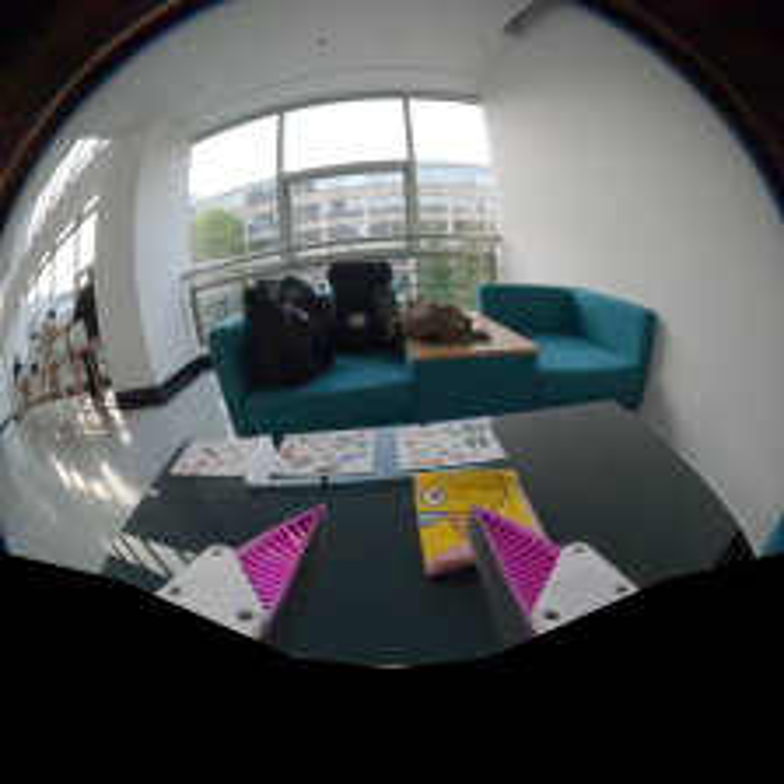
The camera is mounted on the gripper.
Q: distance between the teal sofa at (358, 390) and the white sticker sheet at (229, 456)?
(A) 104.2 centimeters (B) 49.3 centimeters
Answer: (B)
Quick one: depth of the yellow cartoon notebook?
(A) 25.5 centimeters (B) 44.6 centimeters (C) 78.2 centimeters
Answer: (B)
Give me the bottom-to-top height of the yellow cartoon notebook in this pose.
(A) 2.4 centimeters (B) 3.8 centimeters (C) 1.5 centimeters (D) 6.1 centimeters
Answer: (B)
